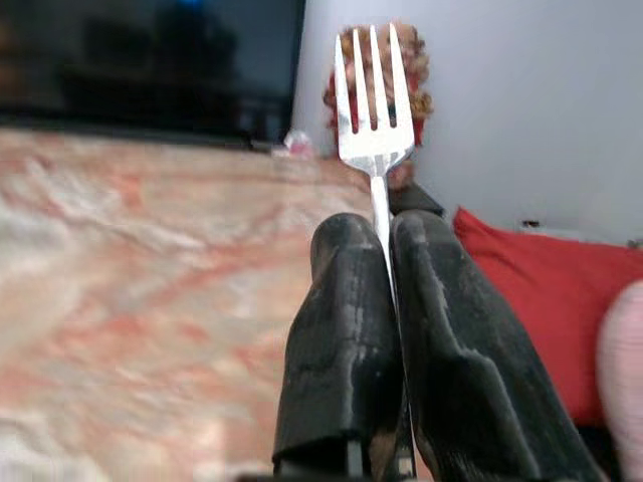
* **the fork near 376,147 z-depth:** 12 centimeters
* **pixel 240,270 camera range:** 42 centimeters
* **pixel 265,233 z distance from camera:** 50 centimeters
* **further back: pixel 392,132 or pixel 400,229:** Pixel 392,132
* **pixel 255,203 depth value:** 59 centimeters
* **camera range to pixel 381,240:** 10 centimeters
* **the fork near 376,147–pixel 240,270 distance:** 33 centimeters
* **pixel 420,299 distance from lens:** 7 centimeters
